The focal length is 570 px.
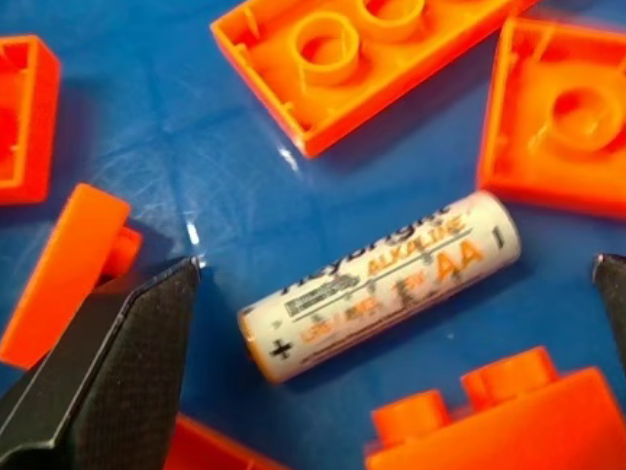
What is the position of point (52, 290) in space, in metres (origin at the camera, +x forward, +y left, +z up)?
(0.093, 0.043, -0.009)

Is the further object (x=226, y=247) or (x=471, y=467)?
(x=226, y=247)

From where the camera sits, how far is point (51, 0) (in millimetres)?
128

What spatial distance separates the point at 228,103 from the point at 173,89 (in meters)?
0.01

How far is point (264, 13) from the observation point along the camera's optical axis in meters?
0.11

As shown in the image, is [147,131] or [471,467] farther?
[147,131]

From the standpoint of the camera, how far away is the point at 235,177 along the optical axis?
0.12m

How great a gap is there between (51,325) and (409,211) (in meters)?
0.07

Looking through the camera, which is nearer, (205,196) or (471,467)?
(471,467)

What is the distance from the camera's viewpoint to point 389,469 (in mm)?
82

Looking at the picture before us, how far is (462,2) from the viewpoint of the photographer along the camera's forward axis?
0.11 meters

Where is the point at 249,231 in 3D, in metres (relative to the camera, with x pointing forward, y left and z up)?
(0.113, 0.012, 0.001)

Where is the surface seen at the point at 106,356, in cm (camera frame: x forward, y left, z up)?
(6.5, 2.4, -1.4)

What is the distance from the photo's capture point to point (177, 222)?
0.11 meters

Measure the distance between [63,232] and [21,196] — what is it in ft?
0.06

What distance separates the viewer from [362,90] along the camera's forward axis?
111 millimetres

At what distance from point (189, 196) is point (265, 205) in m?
0.02

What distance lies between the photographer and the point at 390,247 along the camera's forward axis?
10.0cm

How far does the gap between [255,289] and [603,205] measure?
66 millimetres

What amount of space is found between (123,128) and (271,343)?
57 mm

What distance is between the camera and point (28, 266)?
11.1 cm
